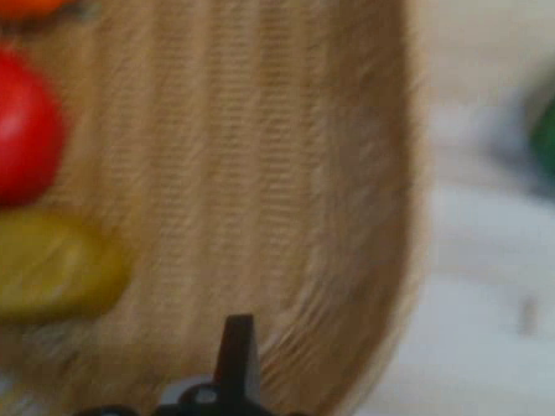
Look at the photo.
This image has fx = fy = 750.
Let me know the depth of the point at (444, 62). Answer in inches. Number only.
15.2
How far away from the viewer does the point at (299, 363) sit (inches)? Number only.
14.3
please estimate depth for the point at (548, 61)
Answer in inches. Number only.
15.0
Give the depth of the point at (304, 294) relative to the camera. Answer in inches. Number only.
14.7
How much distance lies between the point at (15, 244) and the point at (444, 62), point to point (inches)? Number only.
8.9
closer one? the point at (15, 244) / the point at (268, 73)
point at (15, 244)
